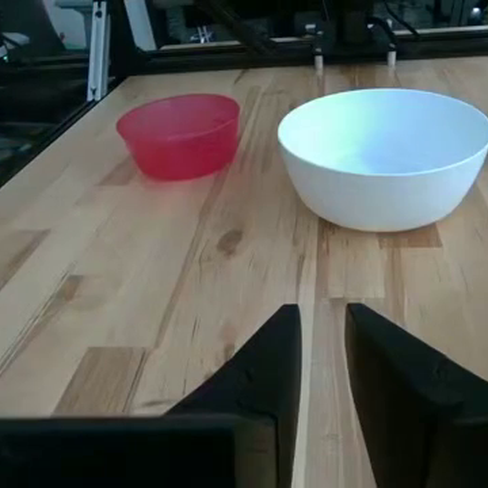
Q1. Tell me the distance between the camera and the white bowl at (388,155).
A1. It's roughly 40 cm from the lens.

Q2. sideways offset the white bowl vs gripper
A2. It comes to 9 cm to the right.

